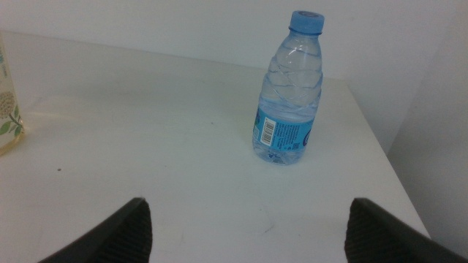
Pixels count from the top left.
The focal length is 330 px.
With respect to the gripper tips, the lateral displacement of the blue cap is 6 centimetres right.
To face the blue cap head-on, the arm should shift in its camera frame up.
The left/right gap between the gripper fingers and the yellow-liquid bottle measures 24 centimetres left.
